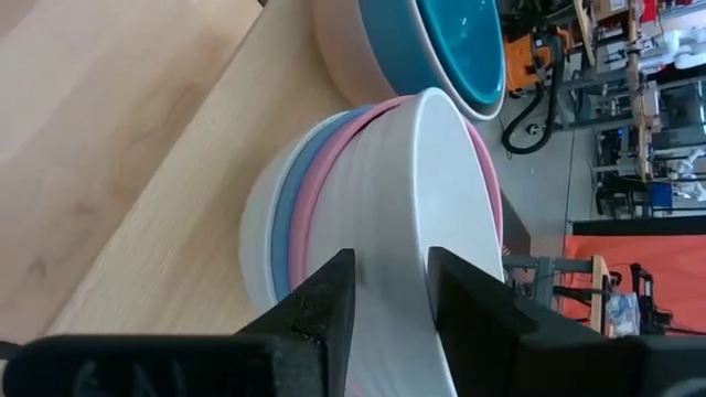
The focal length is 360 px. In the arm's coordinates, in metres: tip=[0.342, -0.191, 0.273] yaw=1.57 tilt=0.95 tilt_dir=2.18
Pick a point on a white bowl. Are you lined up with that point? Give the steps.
White bowl: at (398, 207)
Where the gripper would land if lowered straight down: (388, 261)
Error right in the picture ≈ -0.004 m
Error up in the picture ≈ 0.016 m
Picture right, in the arm's axes = (cos(yaw), sin(yaw)) = (cos(1.57), sin(1.57)) = (0.001, 1.000)
Picture up, in the arm's axes = (-sin(yaw), cos(yaw)) = (-1.000, 0.001)
Move = error right × picture right + error up × picture up = -0.004 × (0.001, 1.000) + 0.016 × (-1.000, 0.001) = (-0.016, -0.004) m
Target = tip + move = (0.342, -0.191) + (-0.016, -0.004) = (0.326, -0.195) m
Distance to move = √((-0.016)² + (-0.004)²) = 0.016 m
Lined up (within 0.02 m)? 0.016 < 0.02, so yes
